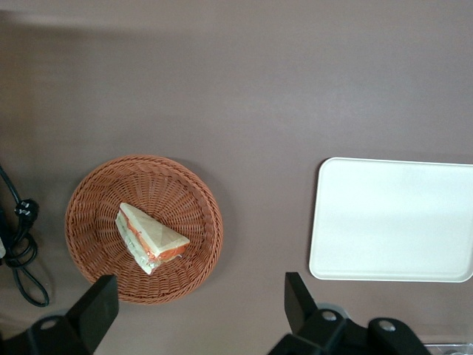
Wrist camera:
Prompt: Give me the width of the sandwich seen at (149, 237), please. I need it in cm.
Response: The sandwich seen at (149, 237): about 7.9 cm.

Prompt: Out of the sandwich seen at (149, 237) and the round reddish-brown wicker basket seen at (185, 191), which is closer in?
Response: the sandwich

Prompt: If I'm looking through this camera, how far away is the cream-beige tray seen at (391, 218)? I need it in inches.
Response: The cream-beige tray seen at (391, 218) sits about 24.1 in away.

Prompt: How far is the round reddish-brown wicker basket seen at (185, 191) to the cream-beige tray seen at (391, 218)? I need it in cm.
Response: Straight line: 43.9 cm.

